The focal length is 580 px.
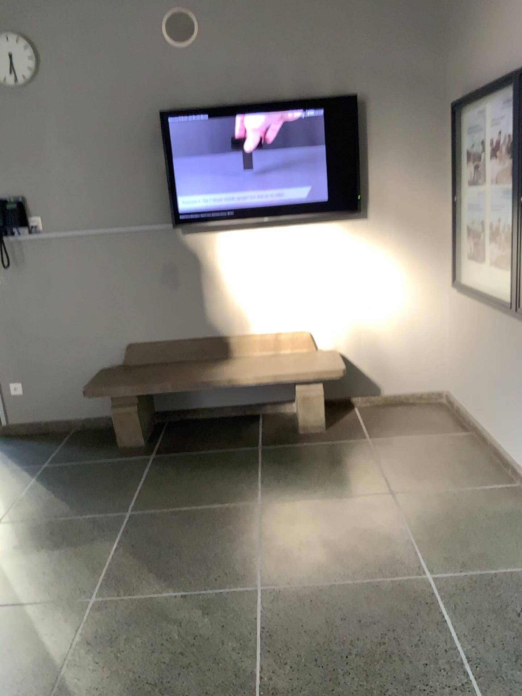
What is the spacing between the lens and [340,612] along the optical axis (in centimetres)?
220

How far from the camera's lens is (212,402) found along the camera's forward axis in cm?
395

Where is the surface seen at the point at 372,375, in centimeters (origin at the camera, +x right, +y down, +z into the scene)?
(80, 21, 425)

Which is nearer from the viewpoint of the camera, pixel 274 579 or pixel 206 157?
pixel 274 579

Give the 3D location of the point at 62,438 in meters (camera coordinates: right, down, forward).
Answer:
(-1.42, 0.65, 4.16)

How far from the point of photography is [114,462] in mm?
3682

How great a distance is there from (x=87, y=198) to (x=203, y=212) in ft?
2.64

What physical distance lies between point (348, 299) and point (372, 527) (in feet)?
5.96

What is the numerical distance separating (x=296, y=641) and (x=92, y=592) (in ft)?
2.94

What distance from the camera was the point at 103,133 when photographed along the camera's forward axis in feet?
12.6

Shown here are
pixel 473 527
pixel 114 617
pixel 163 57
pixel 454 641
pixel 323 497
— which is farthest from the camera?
pixel 163 57

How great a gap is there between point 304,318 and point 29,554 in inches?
90.4

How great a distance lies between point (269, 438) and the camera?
12.4 ft

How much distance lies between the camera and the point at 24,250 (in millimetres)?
4047

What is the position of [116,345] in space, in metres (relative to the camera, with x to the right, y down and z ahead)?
(-1.04, 0.00, 4.20)

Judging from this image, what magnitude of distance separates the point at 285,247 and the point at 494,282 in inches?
55.7

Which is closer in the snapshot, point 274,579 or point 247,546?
point 274,579

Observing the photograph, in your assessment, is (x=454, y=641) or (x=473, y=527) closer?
(x=454, y=641)

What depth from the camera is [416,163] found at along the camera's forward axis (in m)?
3.87

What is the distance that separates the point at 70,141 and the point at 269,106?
1323 mm

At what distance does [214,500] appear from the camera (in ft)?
10.2

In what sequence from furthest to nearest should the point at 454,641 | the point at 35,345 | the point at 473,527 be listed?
the point at 35,345 → the point at 473,527 → the point at 454,641

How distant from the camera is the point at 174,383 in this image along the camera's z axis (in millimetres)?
3766
